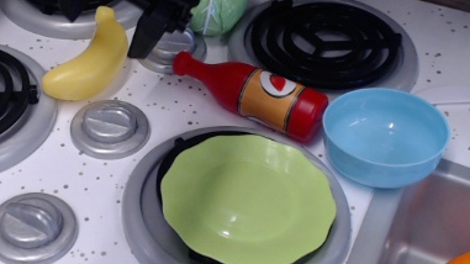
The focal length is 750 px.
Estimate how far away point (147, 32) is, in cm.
46.0
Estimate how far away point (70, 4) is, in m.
0.489
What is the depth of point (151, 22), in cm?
45.2
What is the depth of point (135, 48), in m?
0.480
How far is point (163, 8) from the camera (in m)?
0.449
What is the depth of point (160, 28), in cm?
45.4
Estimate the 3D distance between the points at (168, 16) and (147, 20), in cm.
1.3
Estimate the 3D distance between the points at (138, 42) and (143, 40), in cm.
0.6
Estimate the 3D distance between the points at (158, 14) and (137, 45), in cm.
3.4
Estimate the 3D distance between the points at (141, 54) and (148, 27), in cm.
2.9
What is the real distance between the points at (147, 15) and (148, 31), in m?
0.013
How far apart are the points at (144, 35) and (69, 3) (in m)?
0.058
